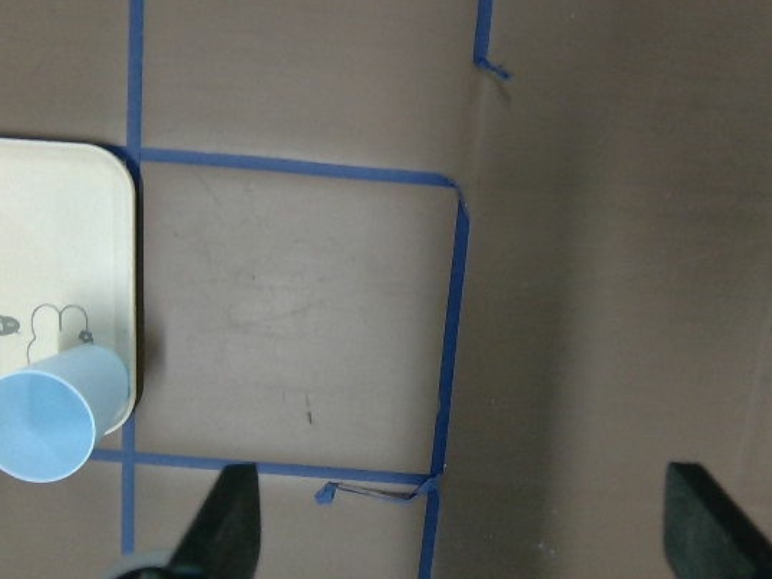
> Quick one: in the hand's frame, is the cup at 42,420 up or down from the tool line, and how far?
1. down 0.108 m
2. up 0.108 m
1.
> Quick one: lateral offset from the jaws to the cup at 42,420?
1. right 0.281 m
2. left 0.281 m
2.
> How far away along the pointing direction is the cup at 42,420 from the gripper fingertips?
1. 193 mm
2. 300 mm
2.
